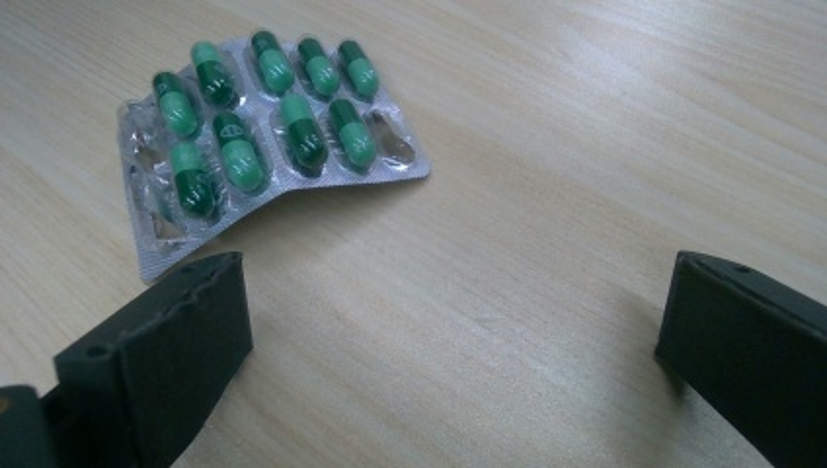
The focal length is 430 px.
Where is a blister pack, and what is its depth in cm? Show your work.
Location: (274, 121)
Opposite edges: (125, 180), (379, 83)
Size in pixels = √((379 − 125)² + (180 − 83)²) = 272 px
Physical size ≈ 7.2 cm
Depth = focal length × physical size ÷ size in pixels = 430 × 7.2 ÷ 272 = 11.4 cm
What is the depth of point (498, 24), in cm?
14.4
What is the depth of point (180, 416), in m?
0.062
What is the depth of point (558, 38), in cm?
14.1
